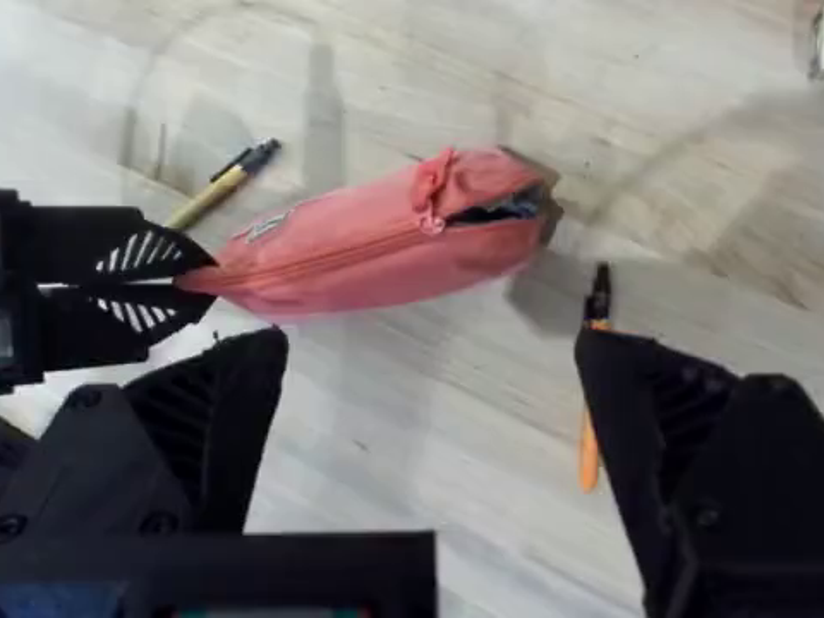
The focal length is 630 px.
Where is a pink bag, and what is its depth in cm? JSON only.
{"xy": [393, 241], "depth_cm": 33.1}
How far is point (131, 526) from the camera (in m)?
0.108
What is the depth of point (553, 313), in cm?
39.5
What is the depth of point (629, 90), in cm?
35.7
